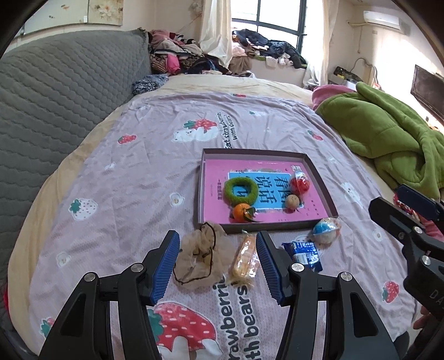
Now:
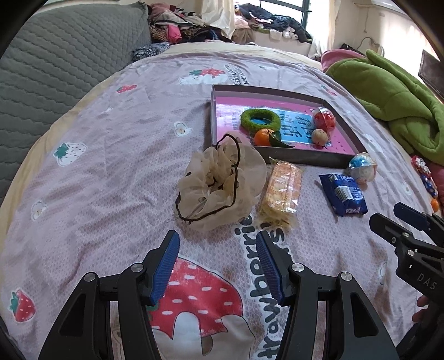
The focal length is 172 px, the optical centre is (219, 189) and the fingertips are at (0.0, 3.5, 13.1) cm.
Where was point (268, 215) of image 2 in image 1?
[236, 277]
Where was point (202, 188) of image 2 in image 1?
[190, 260]
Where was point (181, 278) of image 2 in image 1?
[177, 316]
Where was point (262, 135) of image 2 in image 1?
[238, 211]
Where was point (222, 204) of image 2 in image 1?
[203, 273]
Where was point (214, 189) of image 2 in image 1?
[199, 258]
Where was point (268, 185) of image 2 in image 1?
[238, 255]
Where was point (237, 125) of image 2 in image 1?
[221, 194]
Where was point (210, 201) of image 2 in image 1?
[195, 270]
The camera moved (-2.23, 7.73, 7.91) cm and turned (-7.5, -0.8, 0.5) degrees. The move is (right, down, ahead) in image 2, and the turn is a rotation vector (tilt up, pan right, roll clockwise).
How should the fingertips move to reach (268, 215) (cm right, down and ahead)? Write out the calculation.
Match in image 1: (236, 277)
Lens distortion: too large to triangulate
Depth ≈ 17.6 cm
Right of the camera ≈ 5.2 cm
Down from the camera ≈ 2.8 cm
From the fingertips = (right, down, depth) - fingertips = (5.2, 2.8, 17.6) - (0.0, 3.5, 13.1) = (5.2, -0.7, 4.5) cm
If I closed now, would that point be between the fingertips? no
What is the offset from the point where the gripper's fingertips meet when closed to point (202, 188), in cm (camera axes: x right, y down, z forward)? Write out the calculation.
Match in image 1: (190, 260)
Lens distortion: too large to triangulate
Depth ≈ 18.0 cm
Right of the camera = (x - centre x) × depth / focal length = (202 - 219) × 18.0 / 172 = -1.8 cm
Down from the camera = (y - centre y) × depth / focal length = (188 - 189) × 18.0 / 172 = -0.1 cm
From the fingertips = (right, down, depth) - fingertips = (-1.8, -0.1, 18.0) - (0.0, 3.5, 13.1) = (-1.8, -3.6, 4.9) cm
If I closed now, would that point be between the fingertips? no
